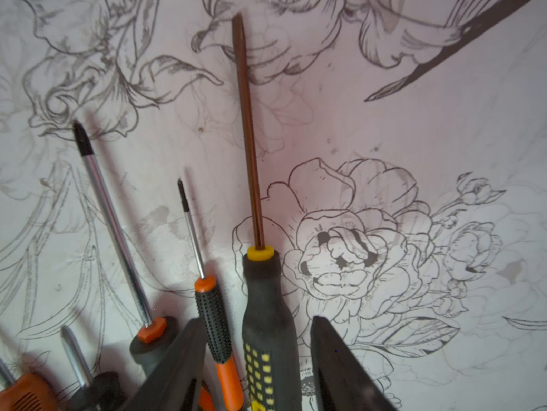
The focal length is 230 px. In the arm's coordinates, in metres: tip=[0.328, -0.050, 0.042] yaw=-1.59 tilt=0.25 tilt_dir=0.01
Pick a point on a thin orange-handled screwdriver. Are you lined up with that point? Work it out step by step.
Thin orange-handled screwdriver: at (215, 319)
Spot straight below the gripper: (259, 307)
Gap right in the image ≈ -0.023 m
Gap up in the image ≈ -0.014 m
Image right, in the arm's axes = (cos(yaw), sin(yaw)) = (cos(-1.59), sin(-1.59)) = (-0.019, -1.000)
Image up, in the arm's axes = (-sin(yaw), cos(yaw)) = (1.000, -0.019)
Move = gap right · image right + gap up · image up = -0.023 · (-0.019, -1.000) + (-0.014) · (1.000, -0.019) = (-0.014, 0.023) m
Target = tip + move = (0.328, -0.050) + (-0.014, 0.023) = (0.314, -0.027) m
Length of the move = √((-0.014)² + 0.023²) = 0.027 m
Lined up (within 0.02 m)? 0.027 ≥ 0.02, so no
